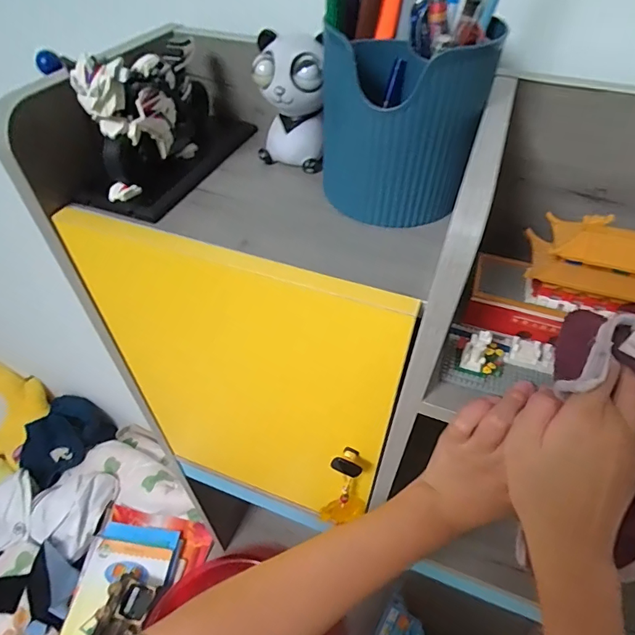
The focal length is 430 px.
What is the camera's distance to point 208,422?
862 millimetres

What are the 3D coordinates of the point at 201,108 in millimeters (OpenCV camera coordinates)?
(-108, -194, 403)

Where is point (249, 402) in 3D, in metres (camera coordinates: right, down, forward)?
(-0.141, 0.177, 0.894)

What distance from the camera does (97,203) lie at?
350 millimetres

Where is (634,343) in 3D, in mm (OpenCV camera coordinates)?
(202, 16, 275)

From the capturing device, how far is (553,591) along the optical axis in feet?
0.851

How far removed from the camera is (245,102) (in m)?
0.433

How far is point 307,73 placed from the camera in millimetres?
336

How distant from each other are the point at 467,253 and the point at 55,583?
1.196 m

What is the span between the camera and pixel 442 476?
13.76 inches

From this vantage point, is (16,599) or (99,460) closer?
(16,599)

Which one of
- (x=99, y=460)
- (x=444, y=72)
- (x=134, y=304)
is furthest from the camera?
(x=99, y=460)

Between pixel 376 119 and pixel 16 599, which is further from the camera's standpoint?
pixel 16 599

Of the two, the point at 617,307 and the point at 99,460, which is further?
the point at 99,460

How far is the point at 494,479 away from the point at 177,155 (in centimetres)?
36.6

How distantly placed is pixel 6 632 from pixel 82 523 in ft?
0.870

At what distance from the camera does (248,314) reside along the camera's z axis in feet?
2.635

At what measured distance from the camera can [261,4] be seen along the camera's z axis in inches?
28.62

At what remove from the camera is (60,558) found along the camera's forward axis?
100.8 centimetres

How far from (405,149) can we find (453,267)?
0.103m

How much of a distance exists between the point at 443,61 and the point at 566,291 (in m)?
0.191

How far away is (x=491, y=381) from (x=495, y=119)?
18.5 centimetres

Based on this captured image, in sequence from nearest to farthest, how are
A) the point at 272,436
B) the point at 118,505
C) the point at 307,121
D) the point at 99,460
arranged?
1. the point at 307,121
2. the point at 272,436
3. the point at 118,505
4. the point at 99,460
